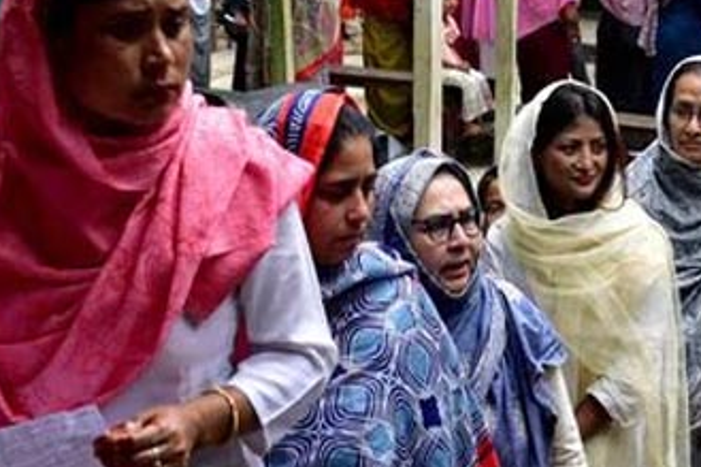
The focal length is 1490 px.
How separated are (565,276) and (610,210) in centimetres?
17

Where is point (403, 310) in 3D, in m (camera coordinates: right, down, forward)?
(0.08, 0.12, 2.25)

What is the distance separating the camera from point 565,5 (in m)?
9.23

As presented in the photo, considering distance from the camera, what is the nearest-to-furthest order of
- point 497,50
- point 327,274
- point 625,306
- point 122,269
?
point 122,269
point 327,274
point 625,306
point 497,50

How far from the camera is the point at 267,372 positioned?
1.72m

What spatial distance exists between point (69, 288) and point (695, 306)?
7.06ft

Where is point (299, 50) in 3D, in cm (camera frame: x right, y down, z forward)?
(-31, -110, 906)

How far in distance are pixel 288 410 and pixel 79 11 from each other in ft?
1.66

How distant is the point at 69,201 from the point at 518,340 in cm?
126

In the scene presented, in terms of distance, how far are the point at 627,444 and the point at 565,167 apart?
62 centimetres

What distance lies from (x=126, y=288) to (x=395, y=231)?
0.98 m

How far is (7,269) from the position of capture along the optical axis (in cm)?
170

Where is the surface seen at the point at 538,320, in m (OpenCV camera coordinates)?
(0.35, 0.16, 2.80)

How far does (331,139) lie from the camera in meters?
2.21

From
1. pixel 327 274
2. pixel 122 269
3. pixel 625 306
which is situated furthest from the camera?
pixel 625 306

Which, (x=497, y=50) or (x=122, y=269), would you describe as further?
(x=497, y=50)

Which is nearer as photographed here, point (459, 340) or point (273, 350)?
point (273, 350)

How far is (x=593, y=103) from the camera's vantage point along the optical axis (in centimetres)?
318

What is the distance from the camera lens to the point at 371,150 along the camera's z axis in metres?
2.27

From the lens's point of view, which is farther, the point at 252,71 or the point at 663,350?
the point at 252,71

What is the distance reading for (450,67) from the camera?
29.2ft

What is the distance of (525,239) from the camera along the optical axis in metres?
3.26

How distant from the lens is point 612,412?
3161 mm
